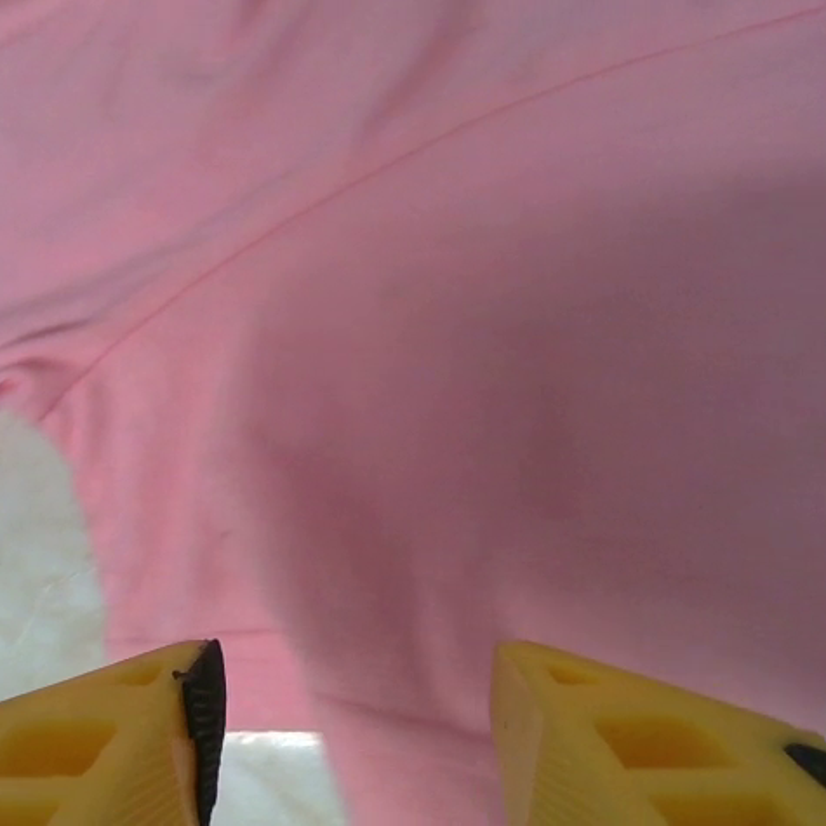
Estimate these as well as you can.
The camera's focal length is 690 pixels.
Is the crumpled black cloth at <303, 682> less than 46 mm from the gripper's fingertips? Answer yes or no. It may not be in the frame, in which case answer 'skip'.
skip
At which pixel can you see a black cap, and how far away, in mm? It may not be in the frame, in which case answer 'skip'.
skip
